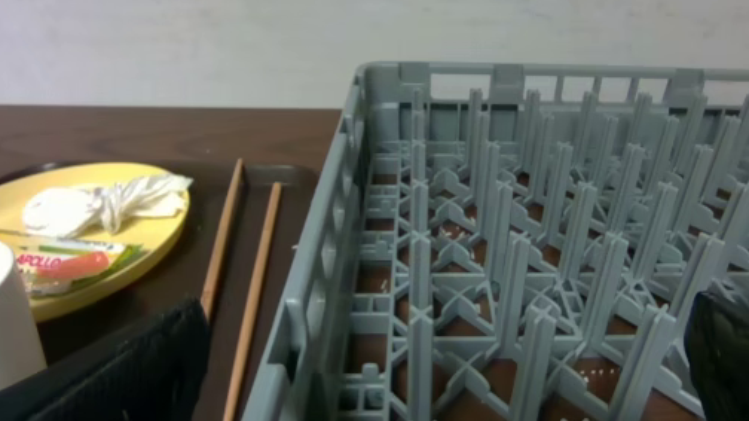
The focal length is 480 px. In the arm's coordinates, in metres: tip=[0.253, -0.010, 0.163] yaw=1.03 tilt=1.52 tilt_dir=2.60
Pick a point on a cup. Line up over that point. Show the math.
Cup: at (3, 345)
Where the gripper would land: below the picture
Offset right in the picture ≈ -0.209 m
Offset up in the picture ≈ 0.093 m
Picture right, in the arm's axes = (cos(yaw), sin(yaw)) = (cos(1.03), sin(1.03)) = (0.515, 0.857)
Picture up, in the arm's axes = (-sin(yaw), cos(yaw)) = (-0.857, 0.515)
Move = offset right · picture right + offset up · picture up = -0.209 · (0.515, 0.857) + 0.093 · (-0.857, 0.515) = (-0.187, -0.131) m
Goal = tip + move = (0.253, -0.010) + (-0.187, -0.131) = (0.066, -0.141) m
Length of the move = √((-0.187)² + (-0.131)²) = 0.228 m
Already lined up (within 0.02 m)? 0.228 ≥ 0.02, so no
